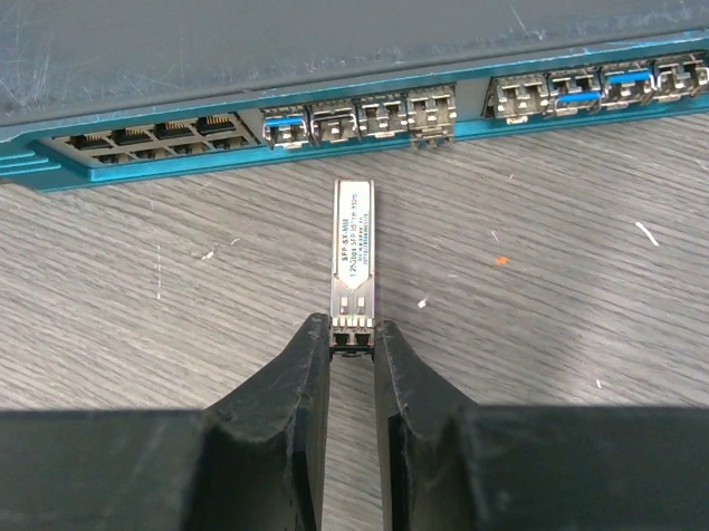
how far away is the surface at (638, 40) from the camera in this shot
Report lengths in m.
The depth is 0.122 metres.

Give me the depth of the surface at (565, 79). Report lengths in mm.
134 millimetres.

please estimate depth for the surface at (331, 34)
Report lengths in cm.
13.3 centimetres from the camera.

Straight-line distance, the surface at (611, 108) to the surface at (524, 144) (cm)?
Around 2.9 centimetres, point to point.

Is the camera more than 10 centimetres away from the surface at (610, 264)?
yes

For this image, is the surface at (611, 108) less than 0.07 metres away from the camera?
no

